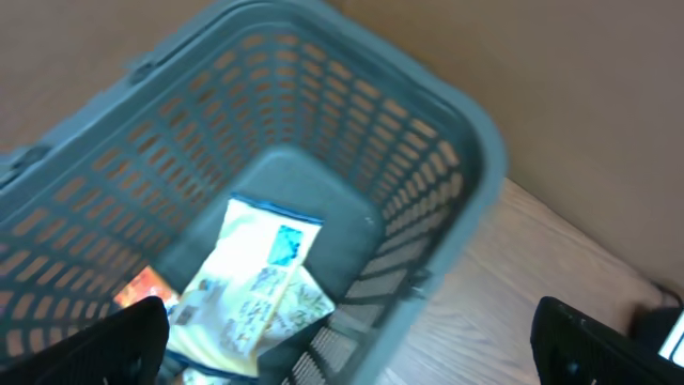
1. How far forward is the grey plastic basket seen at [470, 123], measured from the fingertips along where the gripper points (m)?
0.226 m.
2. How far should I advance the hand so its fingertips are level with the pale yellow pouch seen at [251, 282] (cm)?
26.6 cm.
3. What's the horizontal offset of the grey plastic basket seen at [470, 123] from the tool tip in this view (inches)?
Right by 4.4 in.
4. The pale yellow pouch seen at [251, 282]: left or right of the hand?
Left.
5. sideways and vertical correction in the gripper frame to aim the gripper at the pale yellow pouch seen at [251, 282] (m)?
Left by 0.113 m / down by 0.217 m.
